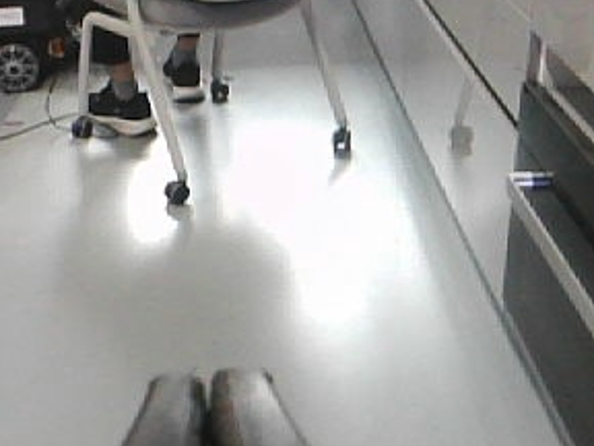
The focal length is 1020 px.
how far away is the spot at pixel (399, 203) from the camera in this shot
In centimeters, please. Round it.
about 232 centimeters
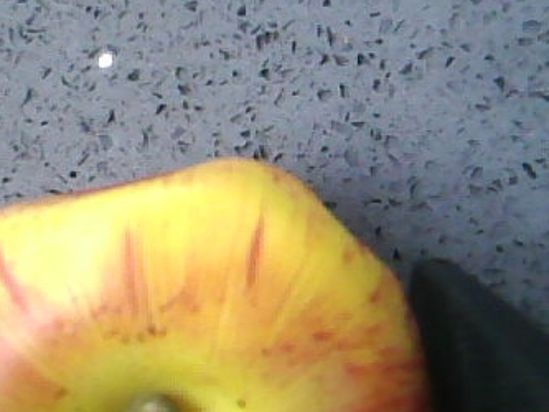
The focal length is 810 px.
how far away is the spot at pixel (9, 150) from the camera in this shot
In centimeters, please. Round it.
about 15 centimeters
